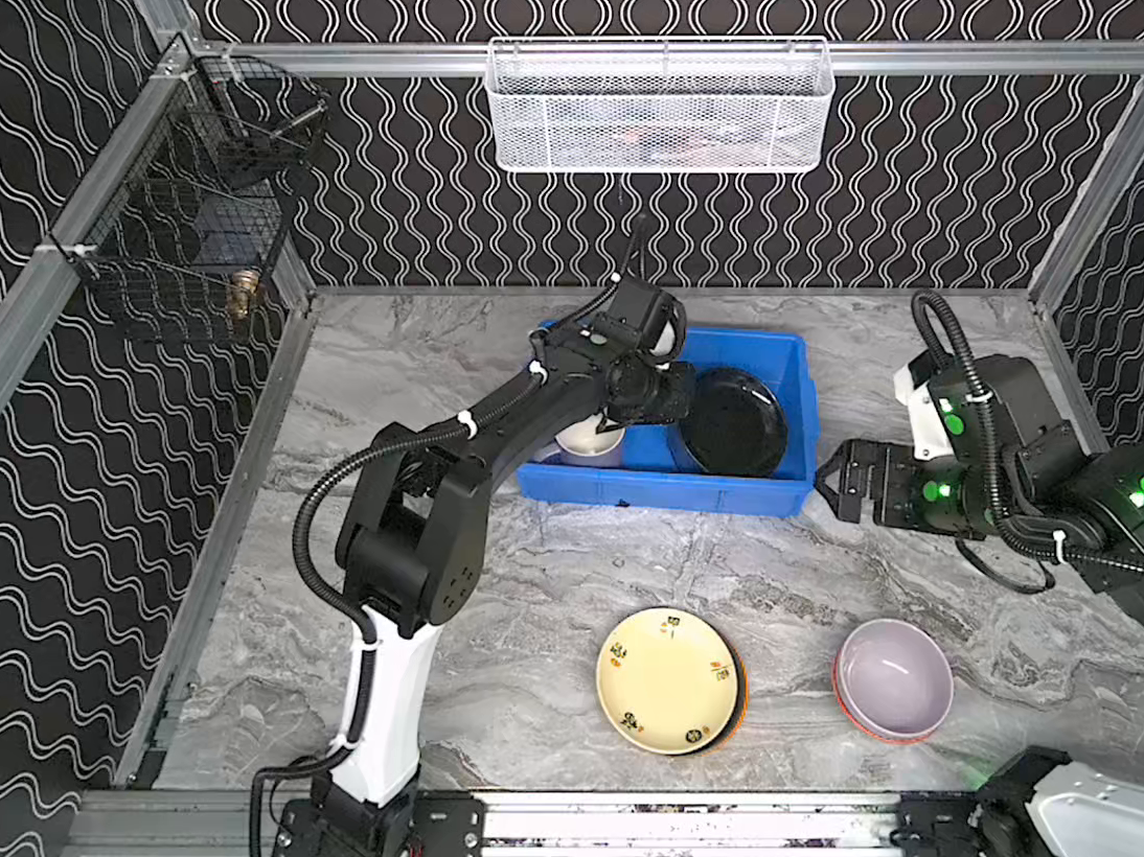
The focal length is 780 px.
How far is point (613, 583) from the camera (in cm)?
92.8
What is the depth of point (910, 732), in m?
0.759
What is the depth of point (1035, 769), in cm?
66.9
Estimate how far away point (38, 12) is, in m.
0.721
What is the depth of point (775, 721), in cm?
83.1
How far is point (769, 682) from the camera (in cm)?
85.7
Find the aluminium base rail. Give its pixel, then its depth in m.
(466, 844), 0.751 m
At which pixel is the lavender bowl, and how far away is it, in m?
(893, 679), 0.831 m
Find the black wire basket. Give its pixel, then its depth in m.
(186, 242), 0.952 m
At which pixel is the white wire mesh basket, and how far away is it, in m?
(754, 116), 0.963 m
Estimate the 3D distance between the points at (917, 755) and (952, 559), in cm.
23.5
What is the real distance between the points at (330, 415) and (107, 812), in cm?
49.6
